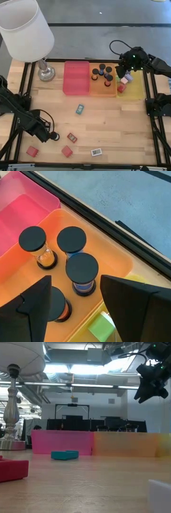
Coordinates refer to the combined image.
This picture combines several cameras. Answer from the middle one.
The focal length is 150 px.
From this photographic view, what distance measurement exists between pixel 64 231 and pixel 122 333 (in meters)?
0.189

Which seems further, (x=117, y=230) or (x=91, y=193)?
(x=91, y=193)

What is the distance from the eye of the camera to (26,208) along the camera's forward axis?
0.398 m

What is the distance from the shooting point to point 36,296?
0.068 metres

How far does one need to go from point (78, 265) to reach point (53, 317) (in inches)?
3.01

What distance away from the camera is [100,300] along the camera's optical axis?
0.971 ft

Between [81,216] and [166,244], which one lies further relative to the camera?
[166,244]

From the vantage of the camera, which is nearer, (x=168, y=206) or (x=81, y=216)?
(x=81, y=216)

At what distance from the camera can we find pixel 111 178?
1621 mm

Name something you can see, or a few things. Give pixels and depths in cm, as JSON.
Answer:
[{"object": "orange tray", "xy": [102, 249], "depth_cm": 30.8}]

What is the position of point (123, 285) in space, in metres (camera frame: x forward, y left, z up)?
(0.082, -0.019, -0.015)

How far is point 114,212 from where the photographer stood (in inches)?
56.77

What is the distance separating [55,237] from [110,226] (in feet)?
0.411

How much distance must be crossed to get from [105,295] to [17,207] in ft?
1.302

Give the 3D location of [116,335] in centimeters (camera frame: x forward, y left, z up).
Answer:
(26.6, -5.2, -13.1)

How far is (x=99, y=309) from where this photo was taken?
23.7cm

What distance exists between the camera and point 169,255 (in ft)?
4.079

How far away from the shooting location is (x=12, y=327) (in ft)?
0.140
